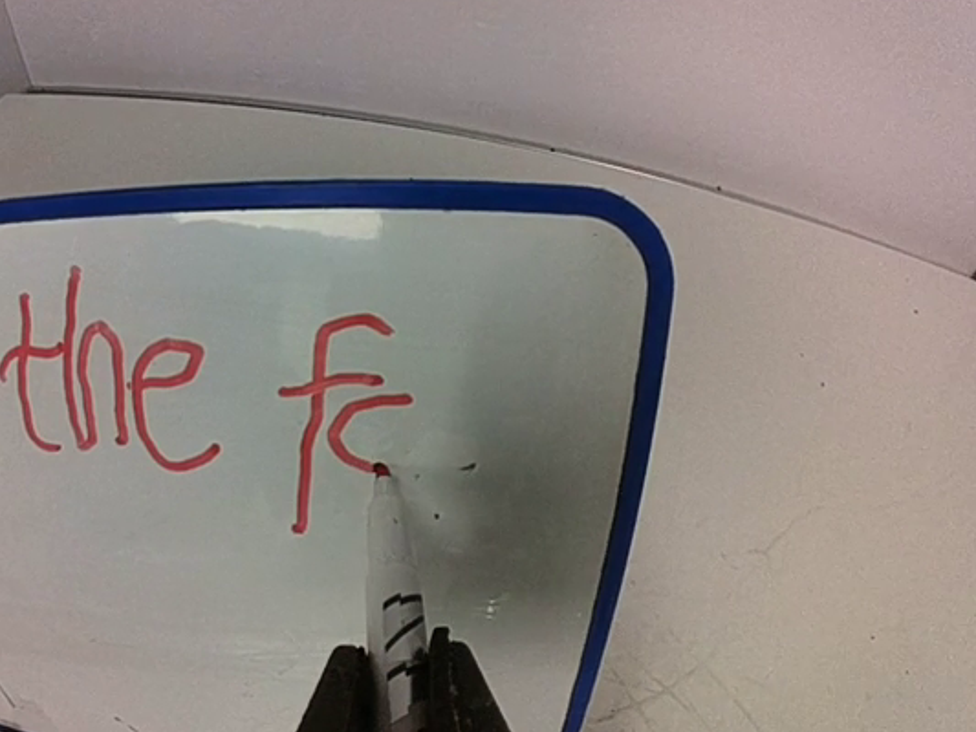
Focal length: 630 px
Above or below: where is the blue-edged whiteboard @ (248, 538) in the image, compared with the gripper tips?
Above
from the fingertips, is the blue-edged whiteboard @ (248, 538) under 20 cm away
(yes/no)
Yes
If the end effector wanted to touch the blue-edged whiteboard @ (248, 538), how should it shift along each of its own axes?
4.0 cm left / 2.1 cm down / 5.5 cm forward
